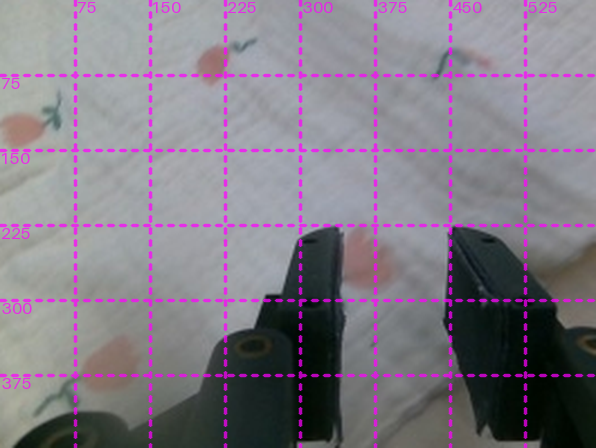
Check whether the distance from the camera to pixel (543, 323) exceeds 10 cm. No
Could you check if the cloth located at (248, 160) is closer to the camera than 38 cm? Yes
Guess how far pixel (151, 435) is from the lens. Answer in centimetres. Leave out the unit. 6
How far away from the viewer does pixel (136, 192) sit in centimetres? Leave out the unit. 16
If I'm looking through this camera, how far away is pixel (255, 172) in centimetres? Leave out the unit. 16
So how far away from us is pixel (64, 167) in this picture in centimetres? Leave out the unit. 17
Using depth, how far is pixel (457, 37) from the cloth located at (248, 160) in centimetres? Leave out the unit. 9
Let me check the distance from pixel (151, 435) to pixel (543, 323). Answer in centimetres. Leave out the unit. 6
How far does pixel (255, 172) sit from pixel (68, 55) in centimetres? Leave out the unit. 10
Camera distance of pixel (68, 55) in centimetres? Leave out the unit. 20
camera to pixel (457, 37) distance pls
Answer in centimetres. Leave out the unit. 17
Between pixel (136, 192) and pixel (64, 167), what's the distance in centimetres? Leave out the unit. 3
